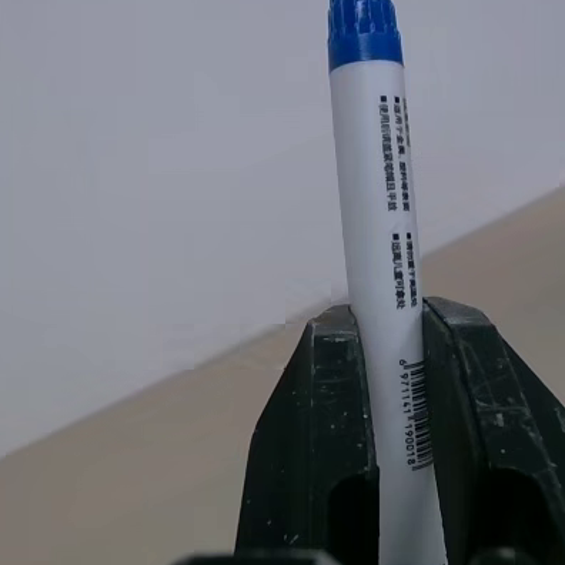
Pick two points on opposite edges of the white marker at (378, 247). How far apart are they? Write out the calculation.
Physical size ~ 1.1 cm
Endpoints: (345, 251), (416, 244)
Apparent size = sqrt((416 - 345)**2 + (251 - 244)**2) = 71 px
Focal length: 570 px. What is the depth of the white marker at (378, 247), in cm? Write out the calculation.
Depth = focal length * physical size / apparent size = 570 * 1.1 / 71 = 8.8 cm
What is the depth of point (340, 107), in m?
0.089
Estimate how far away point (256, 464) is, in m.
0.064
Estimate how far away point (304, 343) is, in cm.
7.9
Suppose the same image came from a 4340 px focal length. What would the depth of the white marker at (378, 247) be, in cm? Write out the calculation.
Depth = focal length * physical size / apparent size = 4340 * 1.1 / 71 = 67.2 cm
